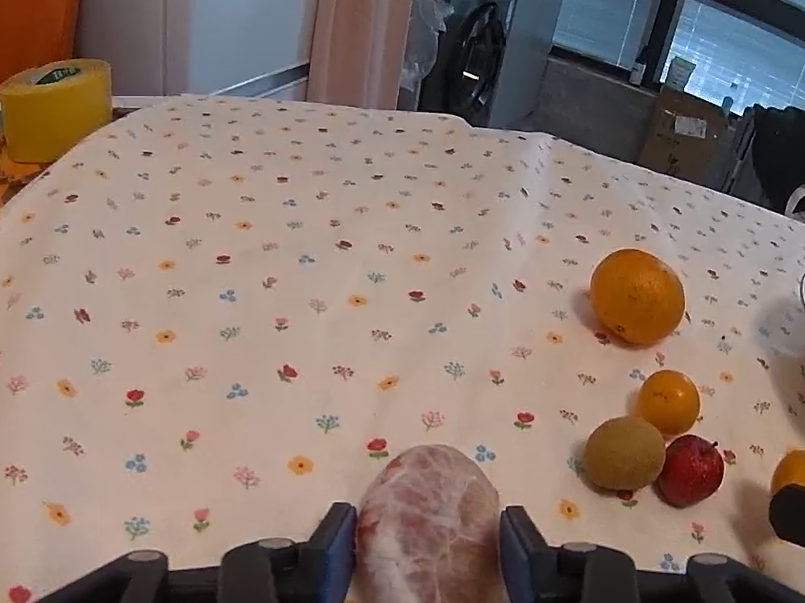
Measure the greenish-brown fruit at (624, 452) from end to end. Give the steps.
Physical size ≈ 2.5 cm
Opposite edges: (624, 416), (624, 490)
Apparent size = 490 - 416 = 74 px
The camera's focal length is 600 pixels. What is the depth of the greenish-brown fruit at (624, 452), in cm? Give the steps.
Distance from the camera = focal length * physical size / apparent size = 600 * 2.5 / 74 = 20.3 cm
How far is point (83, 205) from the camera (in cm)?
24.3
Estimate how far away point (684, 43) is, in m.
2.248
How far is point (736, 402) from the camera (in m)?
0.247
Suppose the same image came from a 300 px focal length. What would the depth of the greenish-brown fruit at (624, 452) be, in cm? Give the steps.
Distance from the camera = focal length * physical size / apparent size = 300 * 2.5 / 74 = 10.1 cm
